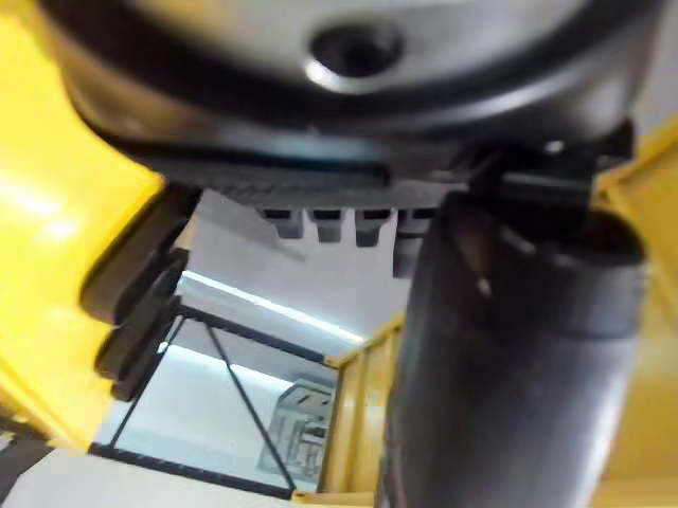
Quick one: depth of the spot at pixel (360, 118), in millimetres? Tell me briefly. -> 48 millimeters from the camera.
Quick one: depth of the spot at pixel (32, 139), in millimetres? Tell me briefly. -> 78 millimeters from the camera.
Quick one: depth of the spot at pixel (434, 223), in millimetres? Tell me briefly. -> 60 millimeters from the camera.
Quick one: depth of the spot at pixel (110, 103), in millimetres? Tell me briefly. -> 44 millimeters from the camera.
